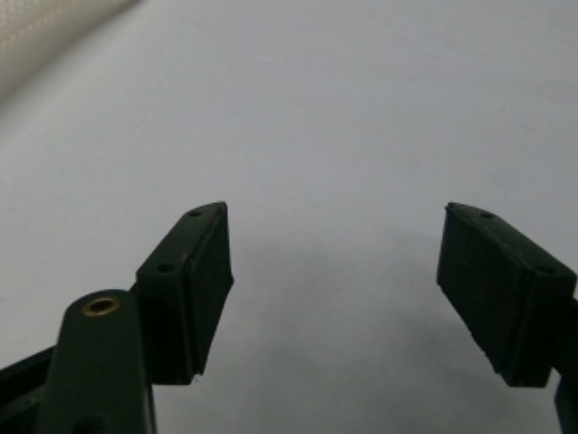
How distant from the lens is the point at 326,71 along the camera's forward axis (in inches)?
7.82

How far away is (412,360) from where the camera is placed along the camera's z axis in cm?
11.2

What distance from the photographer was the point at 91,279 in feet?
0.47

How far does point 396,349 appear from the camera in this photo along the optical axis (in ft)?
0.38

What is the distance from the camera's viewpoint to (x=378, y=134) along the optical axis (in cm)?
16.8

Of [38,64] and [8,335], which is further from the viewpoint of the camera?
[38,64]

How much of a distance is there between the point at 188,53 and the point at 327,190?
0.13 m

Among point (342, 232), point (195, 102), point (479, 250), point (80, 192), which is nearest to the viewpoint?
point (479, 250)

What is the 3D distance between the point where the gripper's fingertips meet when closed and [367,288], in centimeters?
2.6

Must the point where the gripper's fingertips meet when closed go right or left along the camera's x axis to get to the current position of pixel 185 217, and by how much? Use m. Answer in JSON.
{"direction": "left", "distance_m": 0.036}

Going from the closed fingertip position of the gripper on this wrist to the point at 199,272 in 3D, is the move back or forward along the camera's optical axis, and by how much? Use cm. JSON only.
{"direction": "back", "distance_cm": 3.6}

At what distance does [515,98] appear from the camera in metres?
0.17

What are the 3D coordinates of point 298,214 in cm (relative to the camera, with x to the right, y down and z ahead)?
(0.4, -0.1, 14.8)

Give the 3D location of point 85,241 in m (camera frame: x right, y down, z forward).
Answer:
(-0.078, 0.009, 0.152)

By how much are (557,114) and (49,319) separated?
212mm

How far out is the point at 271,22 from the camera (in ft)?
0.77

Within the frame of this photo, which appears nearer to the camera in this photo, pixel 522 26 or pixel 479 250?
pixel 479 250

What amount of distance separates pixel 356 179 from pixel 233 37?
0.13 meters

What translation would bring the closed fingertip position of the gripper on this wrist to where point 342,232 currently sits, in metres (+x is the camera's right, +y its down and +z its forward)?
(0.007, -0.001, 0.029)

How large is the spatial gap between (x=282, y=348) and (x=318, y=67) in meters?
0.14

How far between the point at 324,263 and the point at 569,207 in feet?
0.29

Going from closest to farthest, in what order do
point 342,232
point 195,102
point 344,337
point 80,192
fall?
point 344,337, point 342,232, point 80,192, point 195,102

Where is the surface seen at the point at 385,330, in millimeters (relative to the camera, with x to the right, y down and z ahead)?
(29, 34, 118)

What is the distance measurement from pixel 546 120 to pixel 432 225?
3.02 inches

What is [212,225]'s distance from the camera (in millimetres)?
86

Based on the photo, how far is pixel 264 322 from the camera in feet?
0.41

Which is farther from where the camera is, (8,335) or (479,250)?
(8,335)
